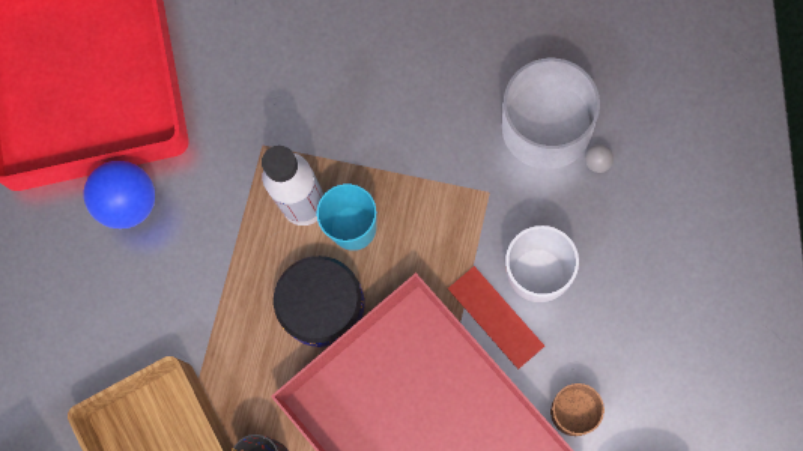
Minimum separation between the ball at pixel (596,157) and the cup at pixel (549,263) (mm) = 86
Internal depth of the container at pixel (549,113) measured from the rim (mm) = 56
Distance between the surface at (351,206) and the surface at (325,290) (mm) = 99
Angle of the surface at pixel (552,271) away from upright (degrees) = 89
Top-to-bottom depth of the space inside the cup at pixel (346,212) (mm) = 56
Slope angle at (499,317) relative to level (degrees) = 0
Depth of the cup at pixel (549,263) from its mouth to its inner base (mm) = 61
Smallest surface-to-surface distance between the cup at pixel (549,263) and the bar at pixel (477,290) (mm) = 14
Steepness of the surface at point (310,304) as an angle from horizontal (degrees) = 0
